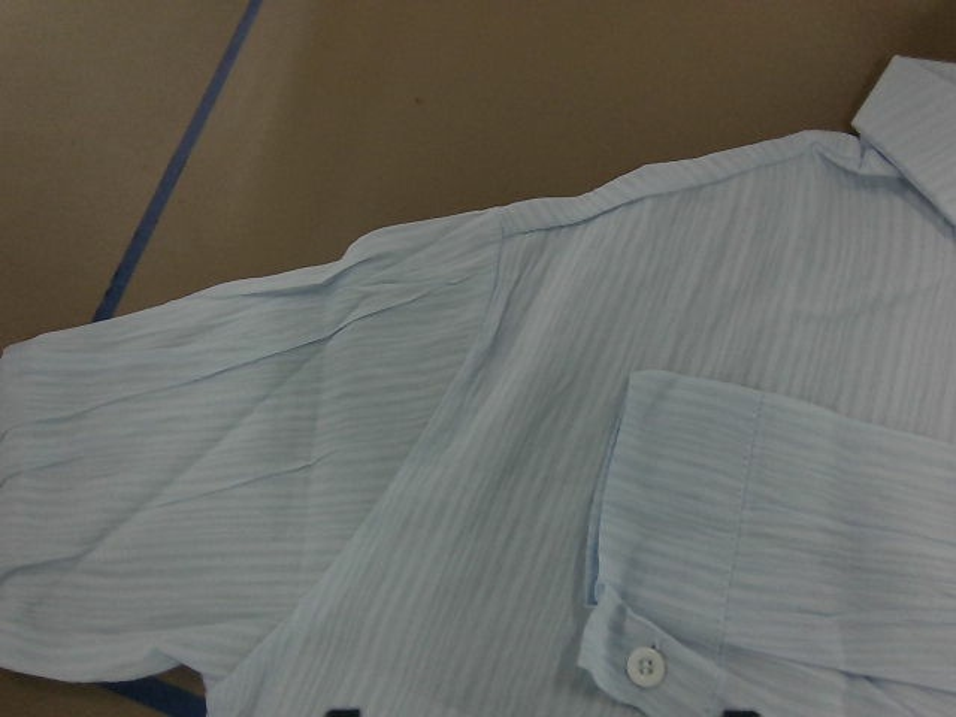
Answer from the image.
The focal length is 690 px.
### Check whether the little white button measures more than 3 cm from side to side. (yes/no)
no

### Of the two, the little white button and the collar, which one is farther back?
collar

